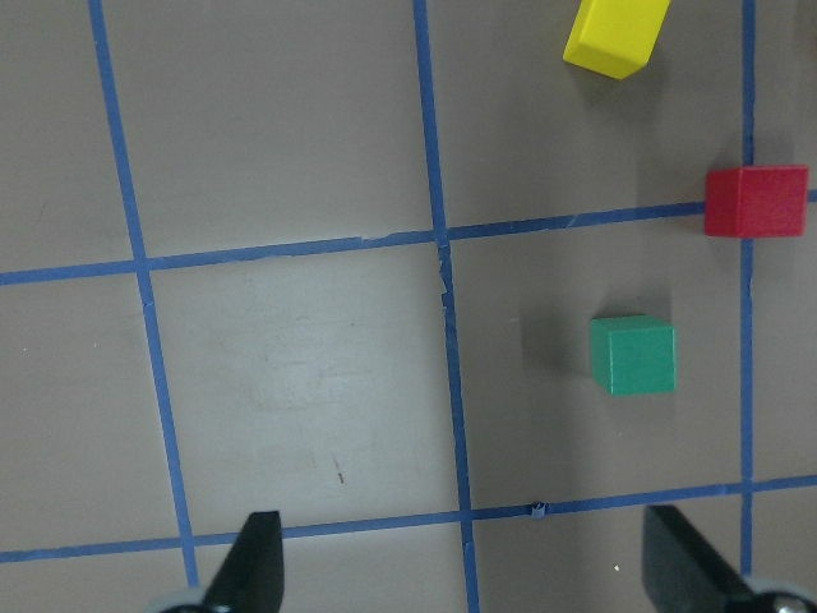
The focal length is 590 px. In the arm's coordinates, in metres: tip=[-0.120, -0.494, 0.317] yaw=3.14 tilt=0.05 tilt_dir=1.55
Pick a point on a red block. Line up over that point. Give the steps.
Red block: pixel (753, 201)
Where the gripper would land: (428, 317)
Offset right in the image ≈ 0.228 m
Offset up in the image ≈ 0.089 m
Image right, in the arm's axes = (cos(yaw), sin(yaw)) = (cos(3.14), sin(3.14)) = (-1.000, 0.002)
Image up, in the arm's axes = (-sin(yaw), cos(yaw)) = (-0.002, -1.000)
Move = offset right × image right + offset up × image up = 0.228 × (-1.000, 0.002) + 0.089 × (-0.002, -1.000) = (-0.228, -0.089) m
Target = tip + move = (-0.120, -0.494) + (-0.228, -0.089) = (-0.348, -0.583) m
Length of the move = √((-0.228)² + (-0.089)²) = 0.245 m
Already lined up (within 0.02 m)? 0.245 ≥ 0.02, so no
